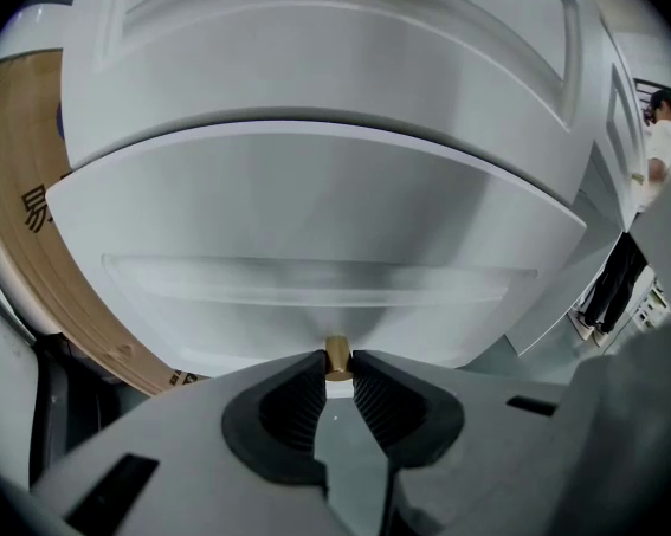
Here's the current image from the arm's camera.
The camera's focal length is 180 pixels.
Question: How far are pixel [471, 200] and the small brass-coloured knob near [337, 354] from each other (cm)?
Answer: 11.8 centimetres.

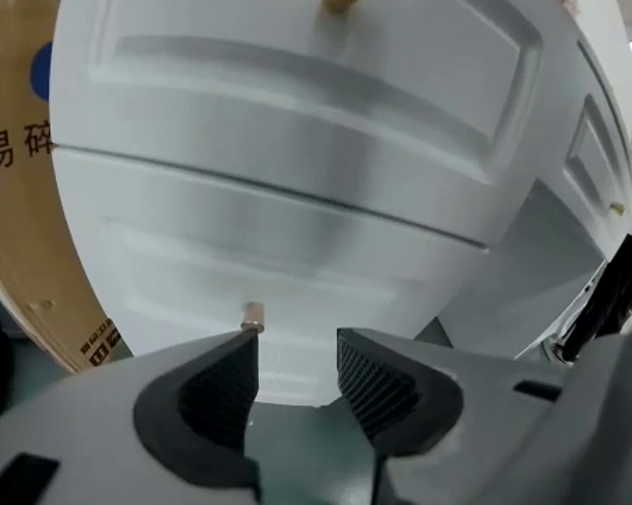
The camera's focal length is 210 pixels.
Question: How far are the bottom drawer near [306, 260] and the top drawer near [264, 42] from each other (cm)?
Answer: 13.7 centimetres.

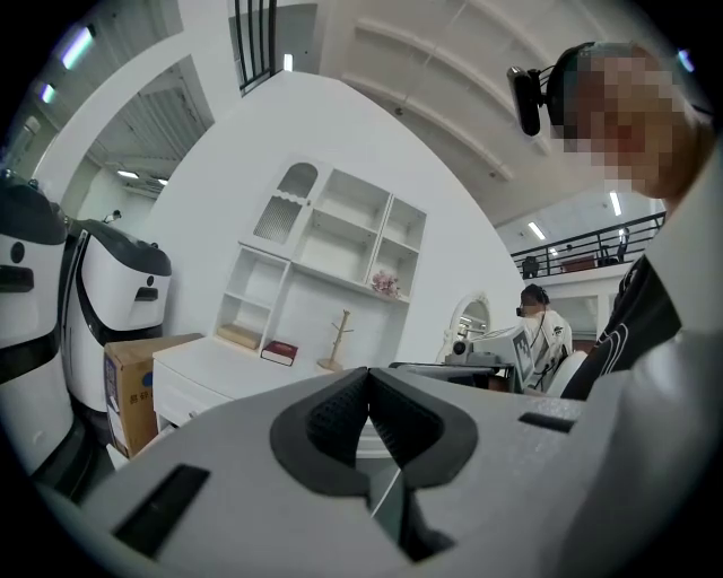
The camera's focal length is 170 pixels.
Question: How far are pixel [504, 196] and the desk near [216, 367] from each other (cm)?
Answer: 683.8 centimetres.

